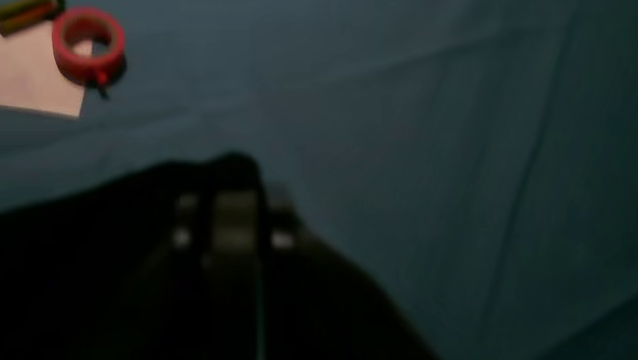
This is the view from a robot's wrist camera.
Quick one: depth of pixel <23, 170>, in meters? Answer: 0.336 meters
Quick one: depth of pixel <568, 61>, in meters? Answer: 0.554 meters
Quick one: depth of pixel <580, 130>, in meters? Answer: 0.518 meters
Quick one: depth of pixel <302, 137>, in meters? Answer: 0.416 meters
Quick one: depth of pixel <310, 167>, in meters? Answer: 0.407 meters
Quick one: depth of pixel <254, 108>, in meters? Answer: 0.414 meters
